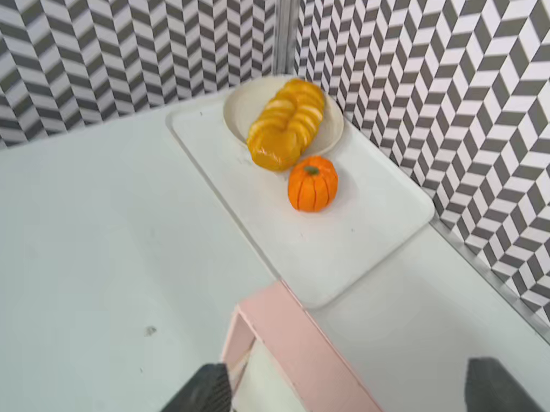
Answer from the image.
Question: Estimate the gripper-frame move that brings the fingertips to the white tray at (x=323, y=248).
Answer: Right: 0.1 centimeters; down: 22.3 centimeters; forward: 31.8 centimeters.

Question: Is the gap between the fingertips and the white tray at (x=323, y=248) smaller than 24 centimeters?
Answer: No.

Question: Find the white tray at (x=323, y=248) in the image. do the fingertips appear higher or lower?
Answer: Lower.

